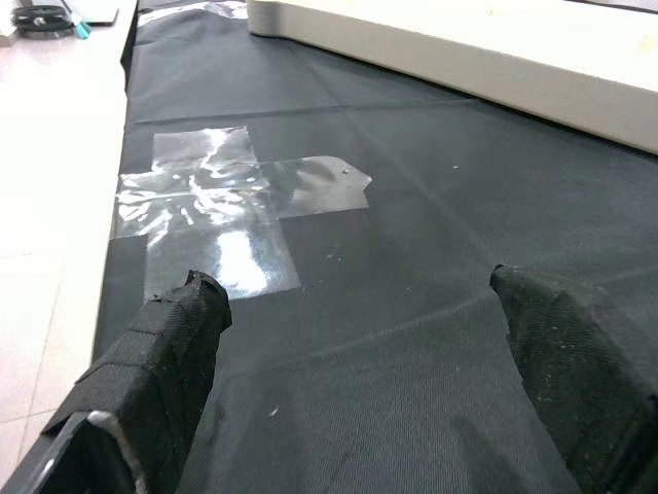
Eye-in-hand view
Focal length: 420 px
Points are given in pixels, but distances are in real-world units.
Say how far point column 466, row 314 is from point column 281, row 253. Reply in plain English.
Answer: Close to 8.0 centimeters.
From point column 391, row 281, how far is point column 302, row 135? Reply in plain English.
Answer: ~14.4 centimeters
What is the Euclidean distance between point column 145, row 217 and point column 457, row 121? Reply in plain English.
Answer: 22.4 centimeters or so.
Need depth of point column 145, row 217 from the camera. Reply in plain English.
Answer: It's roughly 19.9 centimeters from the lens.
